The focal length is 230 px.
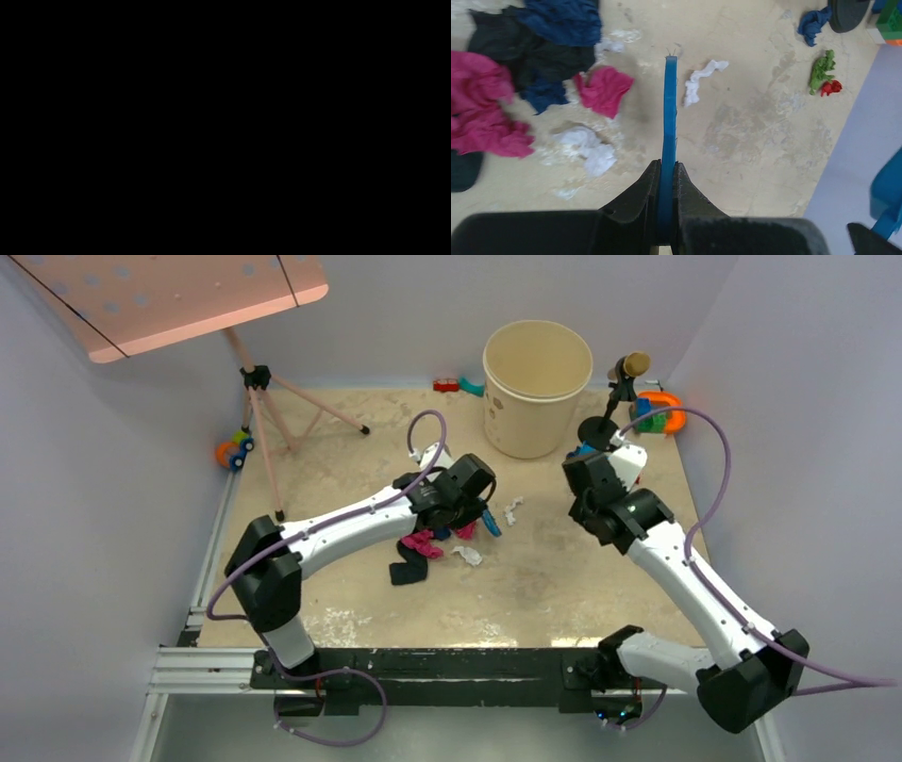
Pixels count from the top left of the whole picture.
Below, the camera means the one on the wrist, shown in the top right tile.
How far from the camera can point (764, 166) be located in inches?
16.77

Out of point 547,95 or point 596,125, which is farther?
point 596,125

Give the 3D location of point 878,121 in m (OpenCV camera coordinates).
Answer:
(0.439, -0.018, 0.499)

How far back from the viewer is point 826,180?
21.81 inches

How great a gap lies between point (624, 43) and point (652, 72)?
43 millimetres

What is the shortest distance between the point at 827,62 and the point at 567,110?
1.385 ft

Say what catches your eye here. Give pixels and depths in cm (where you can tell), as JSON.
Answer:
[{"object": "red wad", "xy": [832, 87], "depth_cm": 43.5}, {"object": "green wad", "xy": [823, 68], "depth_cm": 40.6}, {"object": "brush", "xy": [669, 106]}]

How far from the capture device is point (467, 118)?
176mm

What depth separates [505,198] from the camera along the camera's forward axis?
0.227 metres

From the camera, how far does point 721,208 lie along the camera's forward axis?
40.0 cm

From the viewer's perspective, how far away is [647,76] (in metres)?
0.261

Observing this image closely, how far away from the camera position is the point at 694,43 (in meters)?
0.278

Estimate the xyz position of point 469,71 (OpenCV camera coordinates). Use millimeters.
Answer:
(-150, -41, 161)

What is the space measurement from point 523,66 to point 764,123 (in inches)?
13.45

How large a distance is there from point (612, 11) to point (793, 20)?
0.907 feet

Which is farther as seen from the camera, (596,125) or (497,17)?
(596,125)

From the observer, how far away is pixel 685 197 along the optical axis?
0.089 m

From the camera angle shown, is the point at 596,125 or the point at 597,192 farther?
the point at 597,192
